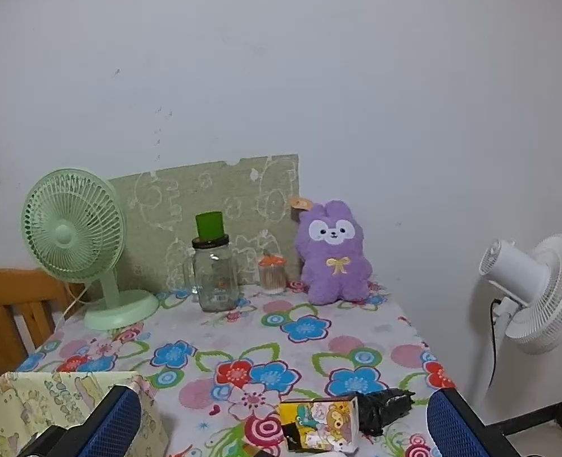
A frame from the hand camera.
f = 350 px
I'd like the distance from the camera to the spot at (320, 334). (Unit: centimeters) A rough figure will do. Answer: Somewhere near 53 cm.
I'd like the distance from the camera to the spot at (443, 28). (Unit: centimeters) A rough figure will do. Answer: Somewhere near 67 cm.
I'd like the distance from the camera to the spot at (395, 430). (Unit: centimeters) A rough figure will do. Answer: Somewhere near 30 cm.
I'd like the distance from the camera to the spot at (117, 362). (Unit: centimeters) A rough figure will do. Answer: Somewhere near 48 cm.
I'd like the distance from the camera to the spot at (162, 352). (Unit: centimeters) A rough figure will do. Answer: Somewhere near 51 cm.
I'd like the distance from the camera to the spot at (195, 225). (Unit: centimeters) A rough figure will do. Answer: Somewhere near 77 cm.
